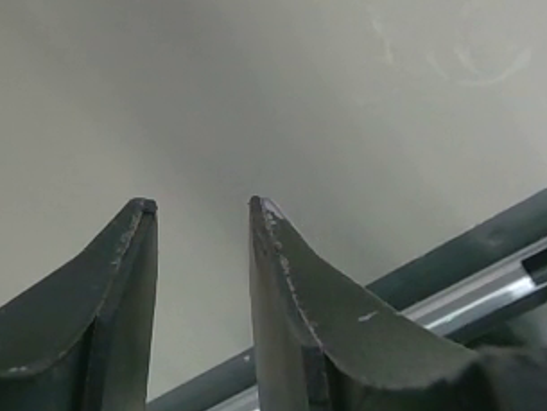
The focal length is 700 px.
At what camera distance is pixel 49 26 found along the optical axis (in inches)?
11.87

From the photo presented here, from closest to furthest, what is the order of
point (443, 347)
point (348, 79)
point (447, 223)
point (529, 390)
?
point (529, 390) < point (443, 347) < point (348, 79) < point (447, 223)

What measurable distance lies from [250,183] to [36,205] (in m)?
0.111

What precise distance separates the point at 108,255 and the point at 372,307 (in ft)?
0.136

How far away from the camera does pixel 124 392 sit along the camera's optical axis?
98mm

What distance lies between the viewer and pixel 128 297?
0.318 ft

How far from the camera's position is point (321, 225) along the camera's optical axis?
35.6 centimetres

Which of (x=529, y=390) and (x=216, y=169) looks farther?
(x=216, y=169)

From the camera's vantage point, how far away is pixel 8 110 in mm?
324

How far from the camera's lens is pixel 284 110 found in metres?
0.324

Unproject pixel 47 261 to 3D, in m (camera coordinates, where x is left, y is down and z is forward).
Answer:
(0.121, 0.030, 0.370)

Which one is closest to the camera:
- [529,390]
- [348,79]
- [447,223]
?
[529,390]

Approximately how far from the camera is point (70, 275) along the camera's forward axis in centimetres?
10.0

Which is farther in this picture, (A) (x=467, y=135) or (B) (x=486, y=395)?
(A) (x=467, y=135)

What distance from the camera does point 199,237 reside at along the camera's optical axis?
1.184 feet

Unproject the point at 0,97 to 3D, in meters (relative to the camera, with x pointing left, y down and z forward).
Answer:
(0.130, -0.051, 0.320)

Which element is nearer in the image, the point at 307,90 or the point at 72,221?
the point at 307,90

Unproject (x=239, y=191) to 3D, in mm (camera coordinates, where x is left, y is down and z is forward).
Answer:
(17, -7, 346)

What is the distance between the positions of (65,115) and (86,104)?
0.013 m

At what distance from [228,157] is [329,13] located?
0.084 metres

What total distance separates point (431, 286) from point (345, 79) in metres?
0.129

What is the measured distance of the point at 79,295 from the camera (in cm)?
9.2

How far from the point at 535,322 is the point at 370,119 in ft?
0.457
